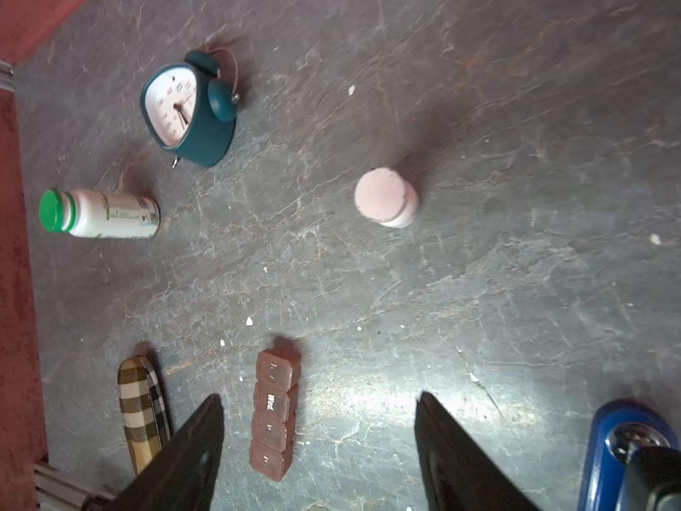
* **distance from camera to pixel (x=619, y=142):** 0.198m.
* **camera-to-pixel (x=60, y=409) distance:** 0.470m.
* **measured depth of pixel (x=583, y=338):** 0.210m.
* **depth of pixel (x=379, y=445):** 0.264m.
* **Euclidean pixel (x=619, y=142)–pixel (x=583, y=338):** 0.121m.
